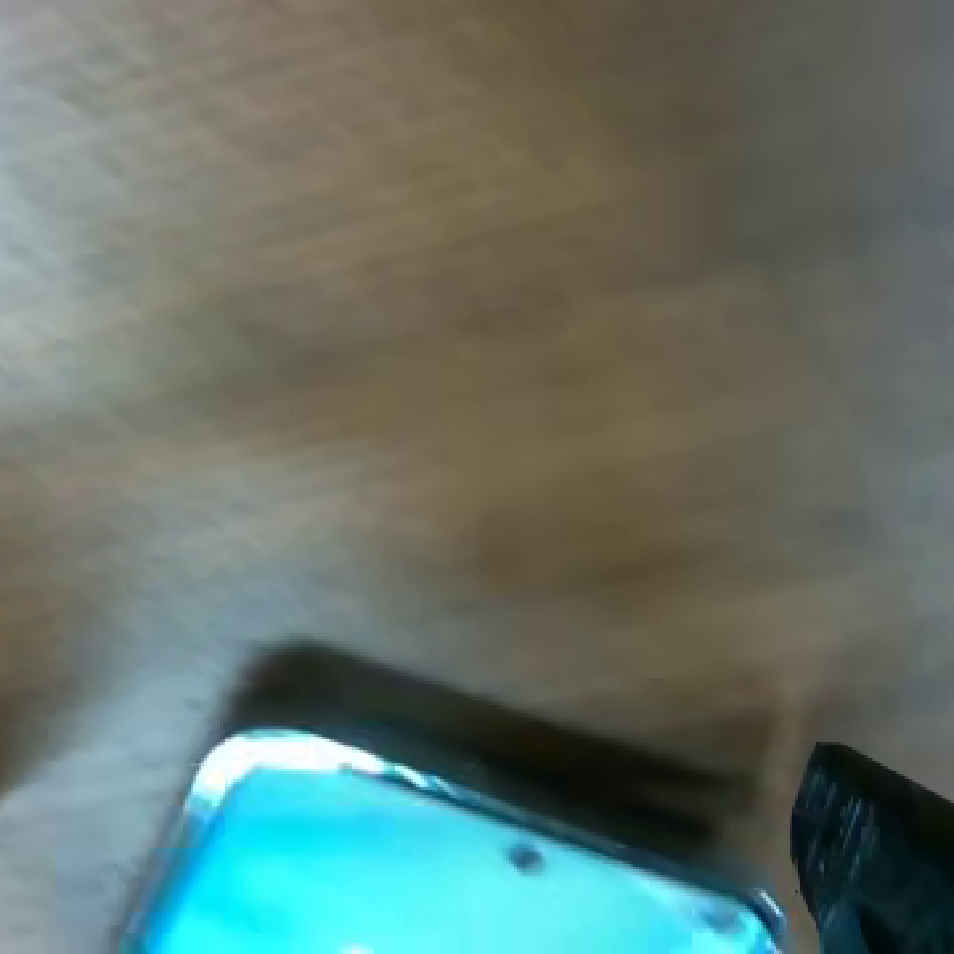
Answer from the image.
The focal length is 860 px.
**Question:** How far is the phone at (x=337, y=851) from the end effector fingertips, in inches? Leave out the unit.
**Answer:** 0.5

